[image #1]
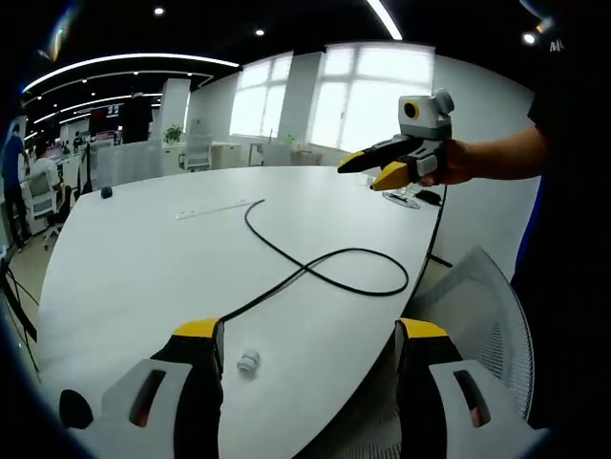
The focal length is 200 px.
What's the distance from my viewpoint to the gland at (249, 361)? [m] 0.20 meters.
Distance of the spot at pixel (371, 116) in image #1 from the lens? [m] 2.25 meters.
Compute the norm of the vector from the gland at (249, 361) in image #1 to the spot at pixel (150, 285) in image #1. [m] 0.22 meters.
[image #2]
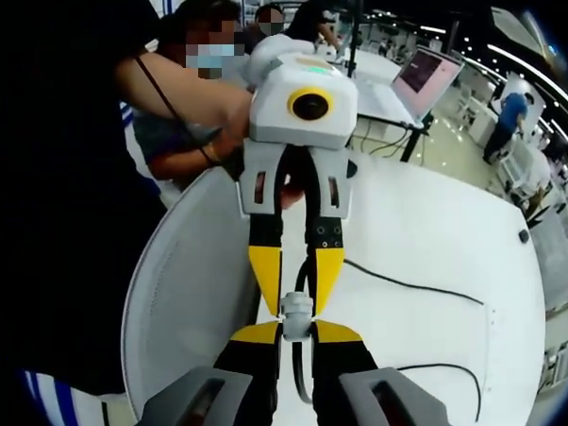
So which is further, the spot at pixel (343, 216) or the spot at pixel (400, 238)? The spot at pixel (400, 238).
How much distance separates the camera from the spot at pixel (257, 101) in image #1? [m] 3.52 meters.
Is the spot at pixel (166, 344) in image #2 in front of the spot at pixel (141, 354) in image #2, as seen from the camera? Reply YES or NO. NO.
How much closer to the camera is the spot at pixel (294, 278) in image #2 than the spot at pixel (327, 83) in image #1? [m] 2.14 meters.
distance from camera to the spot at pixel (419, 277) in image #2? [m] 0.33 meters.
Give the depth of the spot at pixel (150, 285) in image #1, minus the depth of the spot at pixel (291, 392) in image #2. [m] 0.04 meters.
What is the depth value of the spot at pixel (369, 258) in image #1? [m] 0.49 meters.
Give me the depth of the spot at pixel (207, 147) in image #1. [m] 3.00 meters.
